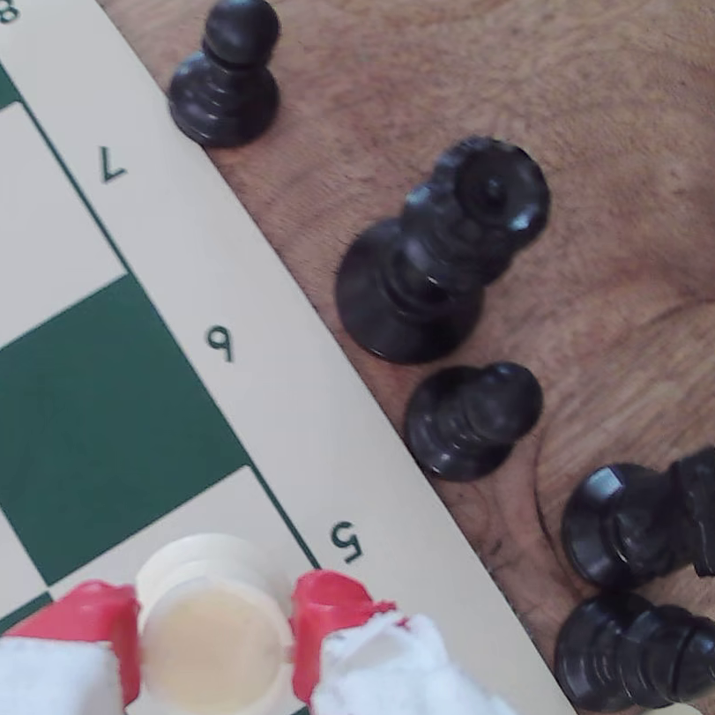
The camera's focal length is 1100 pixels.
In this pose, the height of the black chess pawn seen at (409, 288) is 5.0 centimetres.
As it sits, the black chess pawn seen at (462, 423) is 2.9 centimetres tall.
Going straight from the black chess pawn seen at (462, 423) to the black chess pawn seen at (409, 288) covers 2.2 centimetres.
